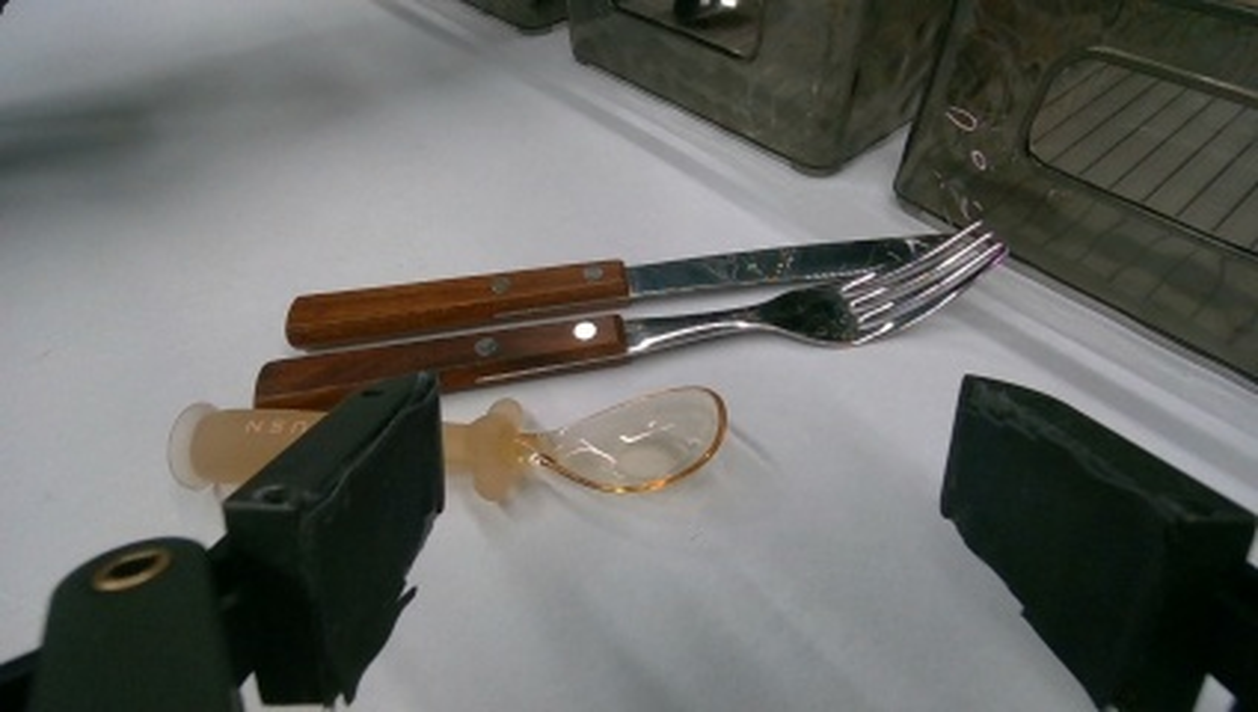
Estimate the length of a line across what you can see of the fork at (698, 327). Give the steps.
Actual size ≈ 18.1 cm
Edges: (290, 406), (980, 273)
Apparent size = √((980 - 290)² + (406 - 273)²) = 703 px
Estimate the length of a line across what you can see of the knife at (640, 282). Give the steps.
Actual size ≈ 18.7 cm
Edges: (285, 324), (924, 250)
Apparent size = √((924 - 285)² + (324 - 250)²) = 643 px
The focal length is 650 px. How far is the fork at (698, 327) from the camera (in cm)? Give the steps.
Distance = focal length × actual size / apparent size = 650 × 18.1 / 703 = 16.7 cm
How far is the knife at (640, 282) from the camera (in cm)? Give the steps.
Distance = focal length × actual size / apparent size = 650 × 18.7 / 643 = 18.9 cm
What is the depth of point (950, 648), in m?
0.123
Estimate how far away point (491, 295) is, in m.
0.183
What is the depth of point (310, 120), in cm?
28.0
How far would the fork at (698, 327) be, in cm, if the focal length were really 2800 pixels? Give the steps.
Distance = focal length × actual size / apparent size = 2800 × 18.1 / 703 = 72.1 cm
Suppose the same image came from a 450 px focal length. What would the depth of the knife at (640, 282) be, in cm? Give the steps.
Distance = focal length × actual size / apparent size = 450 × 18.7 / 643 = 13.1 cm
